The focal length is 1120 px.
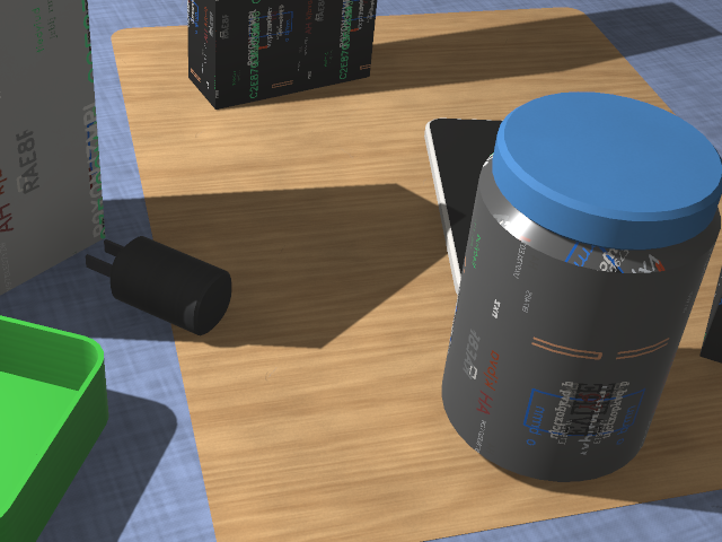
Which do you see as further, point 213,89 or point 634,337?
point 213,89

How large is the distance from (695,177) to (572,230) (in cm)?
4.7

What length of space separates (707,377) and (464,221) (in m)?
0.134

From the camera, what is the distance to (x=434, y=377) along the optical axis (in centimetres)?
46.4

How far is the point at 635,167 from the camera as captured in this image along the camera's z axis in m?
0.366

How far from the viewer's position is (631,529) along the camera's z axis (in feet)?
1.351

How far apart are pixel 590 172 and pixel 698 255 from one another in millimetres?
45

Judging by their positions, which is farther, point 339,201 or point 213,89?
point 213,89

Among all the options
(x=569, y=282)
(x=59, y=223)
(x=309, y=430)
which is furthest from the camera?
(x=59, y=223)

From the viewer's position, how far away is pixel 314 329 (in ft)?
1.578

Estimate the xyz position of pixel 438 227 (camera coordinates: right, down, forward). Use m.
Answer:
(0.038, -0.021, 0.545)

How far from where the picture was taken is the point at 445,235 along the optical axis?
536 mm

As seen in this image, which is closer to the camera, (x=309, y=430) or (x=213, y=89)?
(x=309, y=430)

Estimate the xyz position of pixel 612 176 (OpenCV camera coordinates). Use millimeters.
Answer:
(81, -30, 361)

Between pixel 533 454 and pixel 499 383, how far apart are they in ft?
0.106

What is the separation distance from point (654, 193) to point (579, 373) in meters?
0.068

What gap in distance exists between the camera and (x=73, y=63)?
0.452 meters

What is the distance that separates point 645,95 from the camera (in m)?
0.664

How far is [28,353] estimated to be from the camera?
43.2cm

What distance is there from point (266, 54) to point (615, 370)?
0.992 feet

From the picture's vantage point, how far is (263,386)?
1.482 feet

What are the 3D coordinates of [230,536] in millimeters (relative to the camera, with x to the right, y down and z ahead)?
(-46, 93, 394)

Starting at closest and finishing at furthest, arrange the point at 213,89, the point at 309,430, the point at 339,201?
the point at 309,430 < the point at 339,201 < the point at 213,89
